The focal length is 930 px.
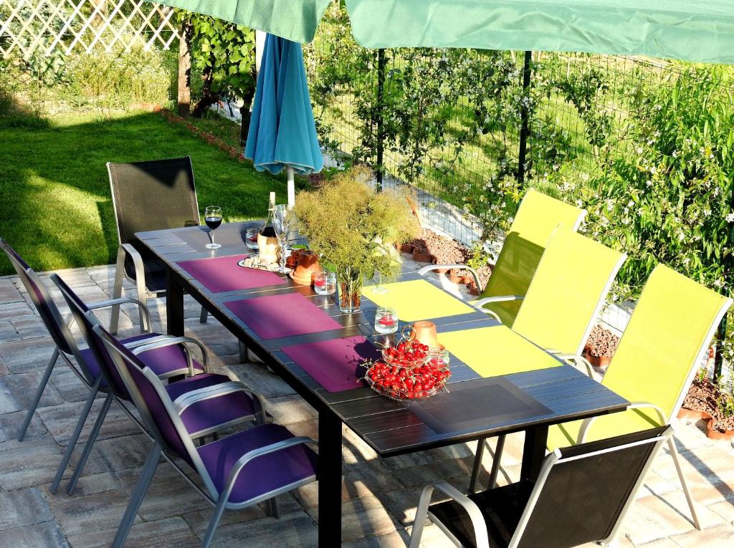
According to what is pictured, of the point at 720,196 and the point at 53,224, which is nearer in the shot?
the point at 720,196

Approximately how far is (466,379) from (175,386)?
1.24 meters

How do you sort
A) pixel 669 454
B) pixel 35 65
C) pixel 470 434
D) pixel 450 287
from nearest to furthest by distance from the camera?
pixel 470 434 → pixel 669 454 → pixel 450 287 → pixel 35 65

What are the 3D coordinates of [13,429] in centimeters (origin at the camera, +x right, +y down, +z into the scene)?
(-158, 70, 418)

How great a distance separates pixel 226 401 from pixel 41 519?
32.3 inches

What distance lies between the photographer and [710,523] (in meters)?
3.69

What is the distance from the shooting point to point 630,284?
5566mm

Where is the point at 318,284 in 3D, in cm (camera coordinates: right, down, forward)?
(-20, 4, 394)

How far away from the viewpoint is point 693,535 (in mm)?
3598

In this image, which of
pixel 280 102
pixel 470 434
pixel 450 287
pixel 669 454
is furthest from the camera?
pixel 450 287

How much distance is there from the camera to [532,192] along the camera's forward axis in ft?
16.3

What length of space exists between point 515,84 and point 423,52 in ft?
3.13

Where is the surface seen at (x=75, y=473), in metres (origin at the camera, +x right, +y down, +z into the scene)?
(-1.16, 0.79, 3.70)

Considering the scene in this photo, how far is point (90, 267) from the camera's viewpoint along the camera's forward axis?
6.29 m

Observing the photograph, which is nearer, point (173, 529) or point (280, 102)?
point (173, 529)

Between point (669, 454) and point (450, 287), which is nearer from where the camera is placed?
point (669, 454)

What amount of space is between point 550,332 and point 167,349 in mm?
1736

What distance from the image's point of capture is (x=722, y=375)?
462 cm

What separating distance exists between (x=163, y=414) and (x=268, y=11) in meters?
1.34

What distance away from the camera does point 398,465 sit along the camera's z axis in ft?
13.2

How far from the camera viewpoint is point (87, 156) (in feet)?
29.6

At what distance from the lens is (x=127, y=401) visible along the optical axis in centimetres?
397

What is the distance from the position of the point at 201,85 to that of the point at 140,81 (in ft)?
3.47
